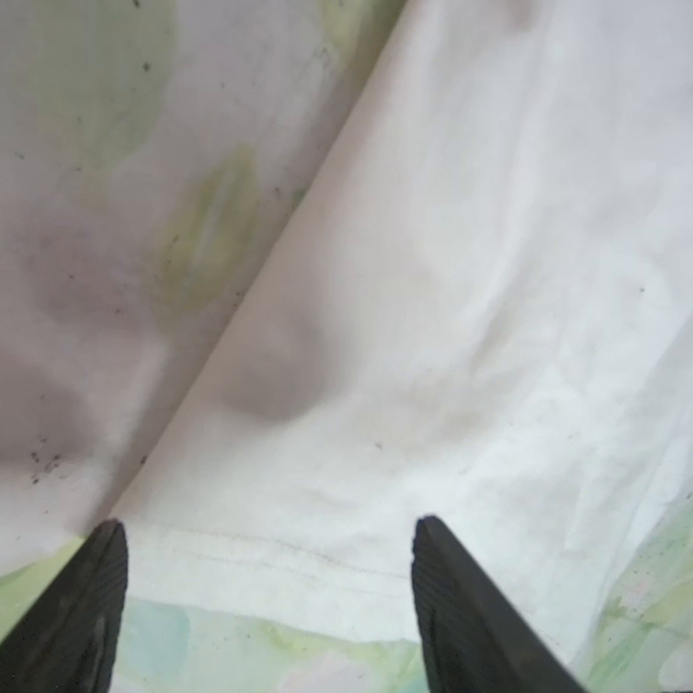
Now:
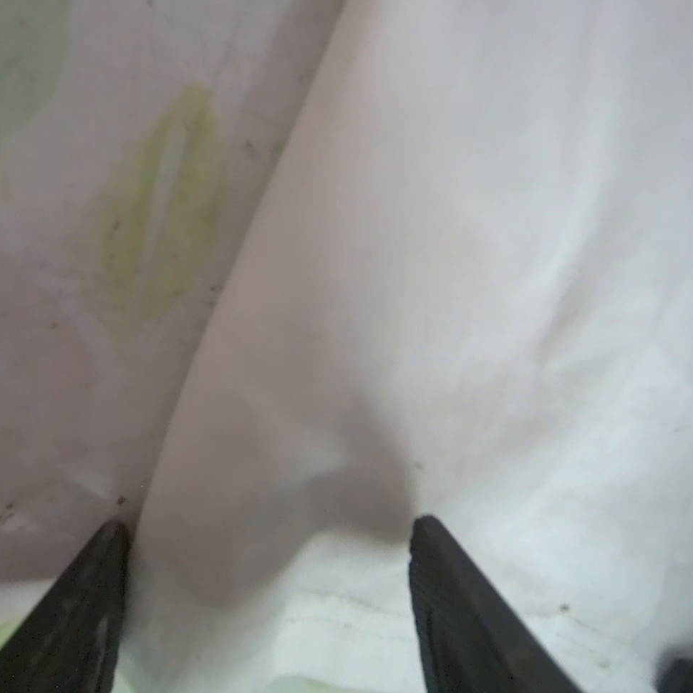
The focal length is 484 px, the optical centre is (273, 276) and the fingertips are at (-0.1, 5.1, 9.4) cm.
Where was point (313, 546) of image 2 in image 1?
[290, 506]
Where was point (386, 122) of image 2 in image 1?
[377, 183]
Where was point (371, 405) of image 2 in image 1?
[347, 392]
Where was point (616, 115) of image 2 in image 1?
[533, 196]
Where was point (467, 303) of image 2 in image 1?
[422, 322]
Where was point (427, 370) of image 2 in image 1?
[390, 369]
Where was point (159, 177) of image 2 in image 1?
[211, 206]
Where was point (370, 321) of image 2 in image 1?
[350, 329]
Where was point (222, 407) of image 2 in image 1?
[231, 385]
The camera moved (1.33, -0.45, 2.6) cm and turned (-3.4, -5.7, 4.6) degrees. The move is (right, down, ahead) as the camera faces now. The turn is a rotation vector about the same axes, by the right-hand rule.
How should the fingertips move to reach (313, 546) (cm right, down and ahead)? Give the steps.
Same point in image 1: (290, 506)
Lens distortion: small
Corrected for the turn = (290, 506) rotated by (3.4, 5.7, -4.6) degrees = (354, 470)
Disparity in y = 470 - 546 = -76 px
Pixels from centre = 470 - 276 = 194 px
Depth = (focal length * move down - pixels from centre * move ahead) / disparity = (484 * (-0.45) - 194 * 2.6) / (-76) = (-217.8 - 504.4) / (-76) = -722.2 / (-76) = 9.5 cm
Right of the camera ~ 0.8 cm
Down from the camera ~ 5.0 cm
From the fingertips = (right, down, depth) - fingertips = (0.8, 5.0, 9.5) - (-0.1, 5.1, 9.4) = (0.9, -0.1, 0.1) cm
Between the fingers? yes
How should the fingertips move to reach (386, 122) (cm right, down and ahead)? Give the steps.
Same point in image 1: (377, 183)
Lens distortion: small
Corrected for the turn = (377, 183) rotated by (3.4, 5.7, -4.6) degrees = (421, 140)
Disparity in x = 421 - 386 = 35 px
Pixels from centre = 421 - 273 = 148 px
Depth = (focal length * move right - pixels from centre * move ahead) / disparity = (484 * 1.33 - 148 * 2.6) / 35 = (643.72 - 384.8) / 35 = 258.92 / 35 = 7.4 cm
Right of the camera ~ 1.7 cm
Down from the camera ~ -2.2 cm
From the fingertips = (right, down, depth) - fingertips = (1.7, -2.2, 7.4) - (-0.1, 5.1, 9.4) = (1.8, -7.3, -2.0) cm
Between the fingers? no
